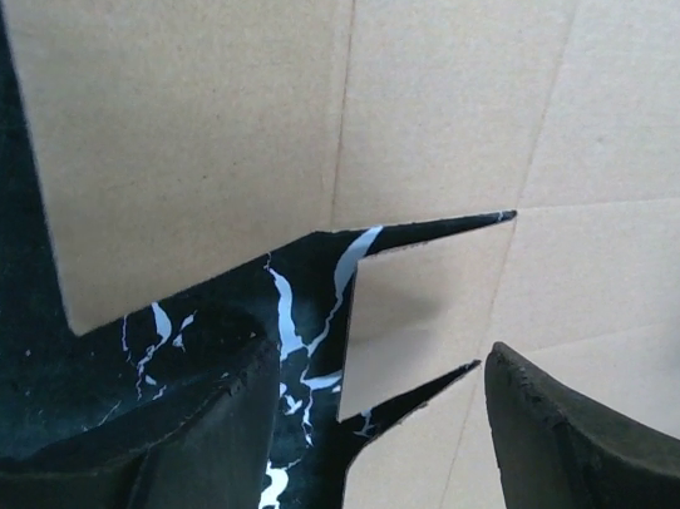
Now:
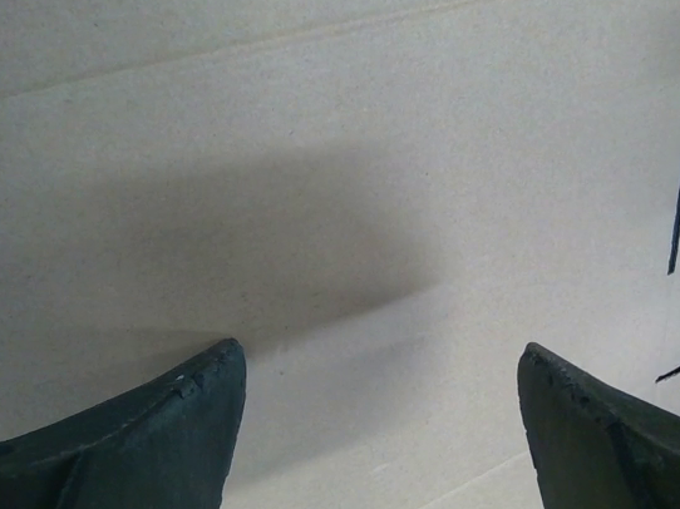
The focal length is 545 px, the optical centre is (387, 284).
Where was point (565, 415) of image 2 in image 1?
on the gripper
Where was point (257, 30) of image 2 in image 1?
out of view
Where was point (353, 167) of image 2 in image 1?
out of view
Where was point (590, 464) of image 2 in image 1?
on the gripper
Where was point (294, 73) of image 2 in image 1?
out of view
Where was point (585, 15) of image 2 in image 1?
out of view
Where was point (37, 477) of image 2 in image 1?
on the gripper
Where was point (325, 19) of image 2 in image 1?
out of view
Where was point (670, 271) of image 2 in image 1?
out of view
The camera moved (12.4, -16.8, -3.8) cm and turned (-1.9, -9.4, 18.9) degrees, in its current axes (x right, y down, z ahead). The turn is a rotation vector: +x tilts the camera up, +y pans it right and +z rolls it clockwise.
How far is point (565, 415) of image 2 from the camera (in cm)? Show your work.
In image 1: it moves with the camera, so can't triangulate
Depth ~ 11.0 cm
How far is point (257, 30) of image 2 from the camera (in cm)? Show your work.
In image 1: out of view, so can't triangulate
Depth ~ 11.9 cm
